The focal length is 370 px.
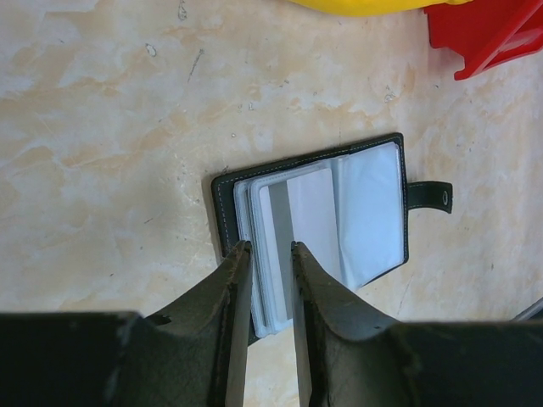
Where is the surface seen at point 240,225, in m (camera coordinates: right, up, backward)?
(-0.017, -0.012, -0.198)

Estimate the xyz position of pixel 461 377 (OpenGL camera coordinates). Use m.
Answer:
(0.015, -0.014, -0.030)

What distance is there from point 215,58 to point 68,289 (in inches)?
5.17

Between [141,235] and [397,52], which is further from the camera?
[397,52]

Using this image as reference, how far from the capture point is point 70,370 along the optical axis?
0.030 metres

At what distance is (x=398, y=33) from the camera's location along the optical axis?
257 millimetres

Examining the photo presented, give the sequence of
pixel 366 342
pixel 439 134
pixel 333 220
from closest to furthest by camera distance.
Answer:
pixel 366 342
pixel 333 220
pixel 439 134

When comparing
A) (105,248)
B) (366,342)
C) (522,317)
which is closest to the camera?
(366,342)

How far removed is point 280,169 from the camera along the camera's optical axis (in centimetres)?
21.1

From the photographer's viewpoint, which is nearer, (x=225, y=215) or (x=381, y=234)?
(x=225, y=215)

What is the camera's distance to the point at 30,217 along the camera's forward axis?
0.498ft

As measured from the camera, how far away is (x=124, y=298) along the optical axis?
0.587ft

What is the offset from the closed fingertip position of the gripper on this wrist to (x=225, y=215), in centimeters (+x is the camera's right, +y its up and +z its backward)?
(-2.4, 1.3, -4.5)

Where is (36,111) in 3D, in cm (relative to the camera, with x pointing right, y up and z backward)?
(-9.6, 3.8, -14.8)

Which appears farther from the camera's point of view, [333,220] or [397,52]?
[397,52]

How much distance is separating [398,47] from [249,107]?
13.1 centimetres

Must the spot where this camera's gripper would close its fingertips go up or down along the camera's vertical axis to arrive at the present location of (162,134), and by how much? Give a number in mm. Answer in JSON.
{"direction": "up", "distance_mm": 53}

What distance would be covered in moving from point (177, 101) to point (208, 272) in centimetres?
9.2

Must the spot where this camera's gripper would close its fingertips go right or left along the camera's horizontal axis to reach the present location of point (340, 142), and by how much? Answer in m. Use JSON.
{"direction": "right", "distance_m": 0.046}

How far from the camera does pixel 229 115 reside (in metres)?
0.195

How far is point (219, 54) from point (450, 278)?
0.294 metres

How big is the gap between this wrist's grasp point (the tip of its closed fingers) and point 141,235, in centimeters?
7.0

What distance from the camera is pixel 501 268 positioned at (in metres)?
0.403

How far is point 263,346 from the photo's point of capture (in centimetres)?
23.2

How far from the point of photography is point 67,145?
0.156 meters

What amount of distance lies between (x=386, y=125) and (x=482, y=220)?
0.177m
